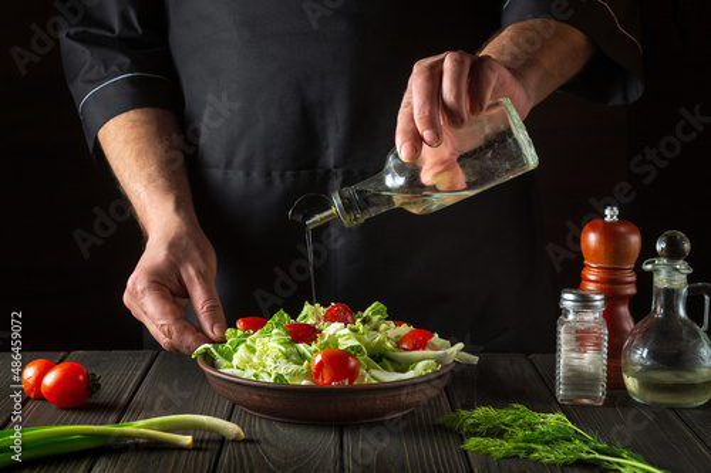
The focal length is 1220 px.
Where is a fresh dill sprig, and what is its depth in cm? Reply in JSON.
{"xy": [539, 438], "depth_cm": 100.1}
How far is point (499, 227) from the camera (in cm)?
149.0
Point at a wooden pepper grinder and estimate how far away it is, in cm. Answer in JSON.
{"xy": [612, 280], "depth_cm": 115.8}
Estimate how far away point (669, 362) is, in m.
1.095
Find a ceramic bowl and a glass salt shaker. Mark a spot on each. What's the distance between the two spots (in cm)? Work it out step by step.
Ceramic bowl: pixel (326, 398), depth ≈ 102.1 cm
Glass salt shaker: pixel (582, 348), depth ≈ 111.9 cm
Offset across the image ≈ 23.5 cm
Depth offset = 111.9 − 102.1 = 9.8 cm
Straight-line distance = √(offset across the image² + depth offset²) = √(23.5² + 9.8²) = 25.5 cm
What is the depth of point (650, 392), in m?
1.107
